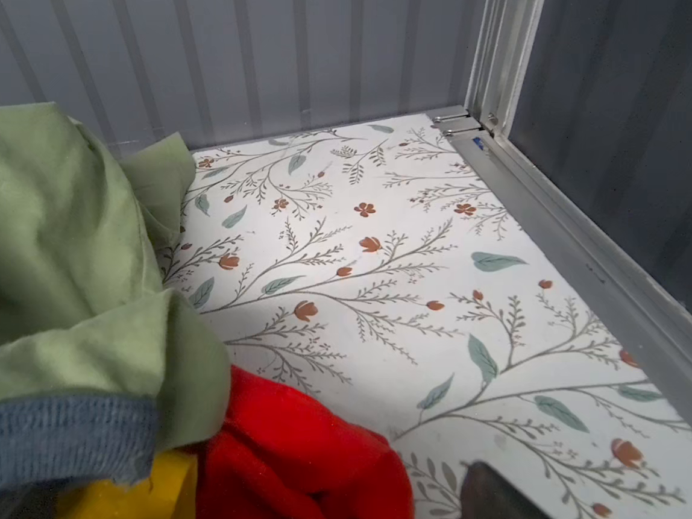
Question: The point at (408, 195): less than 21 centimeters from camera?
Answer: No

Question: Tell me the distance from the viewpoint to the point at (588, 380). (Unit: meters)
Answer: About 0.241 meters

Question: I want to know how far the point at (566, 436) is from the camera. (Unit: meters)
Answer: About 0.219 meters

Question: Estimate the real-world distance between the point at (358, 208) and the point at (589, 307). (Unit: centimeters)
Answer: About 16.1 centimeters

